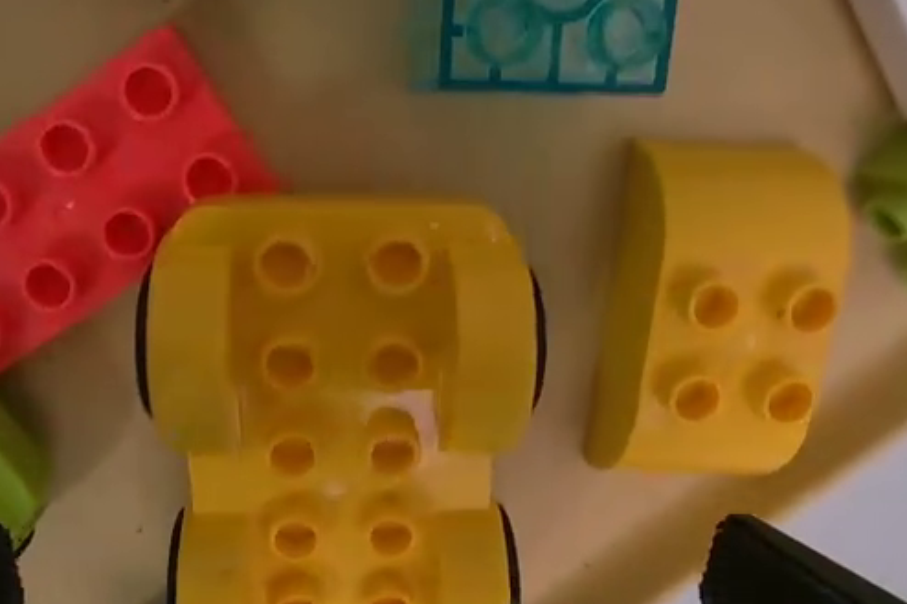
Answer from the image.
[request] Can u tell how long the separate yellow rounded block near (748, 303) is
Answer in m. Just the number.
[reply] 0.059
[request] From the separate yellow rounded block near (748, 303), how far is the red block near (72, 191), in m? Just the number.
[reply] 0.113
